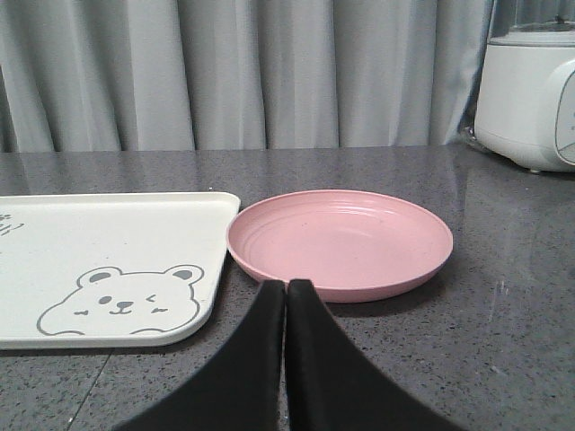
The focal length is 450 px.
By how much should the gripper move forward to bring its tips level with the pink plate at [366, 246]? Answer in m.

0.267m.

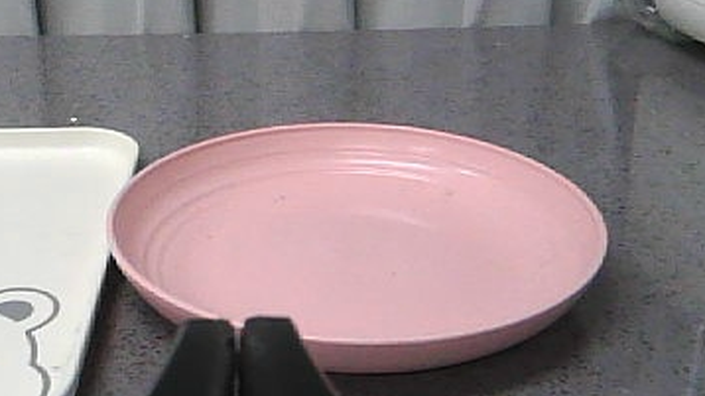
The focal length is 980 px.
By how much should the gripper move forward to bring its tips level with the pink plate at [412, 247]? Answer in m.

0.267m.

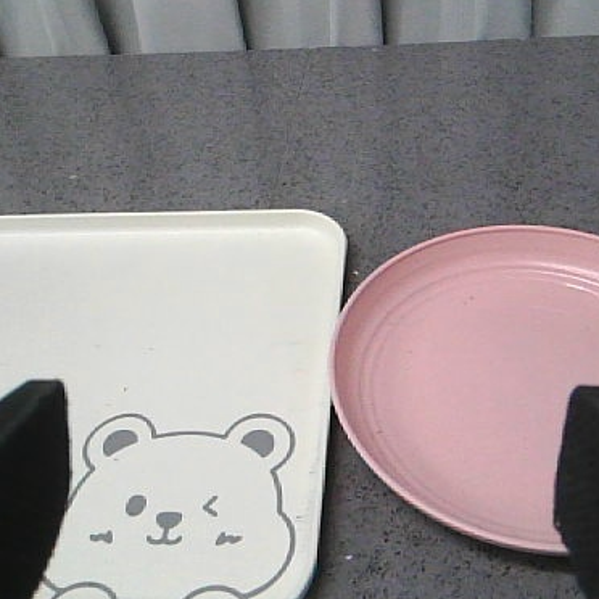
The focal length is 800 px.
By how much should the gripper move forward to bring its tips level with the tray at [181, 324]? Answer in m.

0.307m.

